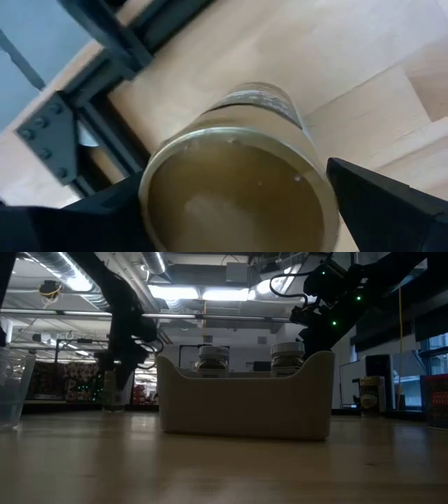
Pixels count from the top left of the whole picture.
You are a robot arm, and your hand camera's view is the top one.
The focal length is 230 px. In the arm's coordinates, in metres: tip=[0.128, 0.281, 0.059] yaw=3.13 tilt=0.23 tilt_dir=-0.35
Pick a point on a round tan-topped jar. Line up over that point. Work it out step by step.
Round tan-topped jar: at (238, 189)
Spot straight below the gripper: (246, 167)
Gap right in the image ≈ 0.002 m
Gap up in the image ≈ 0.011 m (measured parallel to the ground, though from here the point appears below the landing spot)
Image right, in the arm's axes = (cos(yaw), sin(yaw)) = (cos(3.13), sin(3.13)) = (-1.000, 0.012)
Image up, in the arm's axes = (-sin(yaw), cos(yaw)) = (-0.012, -1.000)
Move = gap right · image right + gap up · image up = 0.002 · (-1.000, 0.012) + 0.011 · (-0.012, -1.000) = (-0.002, -0.011) m
New position = tip + move = (0.128, 0.281) + (-0.002, -0.011) = (0.126, 0.270) m
Length of the move = √((-0.002)² + (-0.011)²) = 0.011 m
Lined up before the move (within 0.02 m)? 0.011 < 0.02, so yes
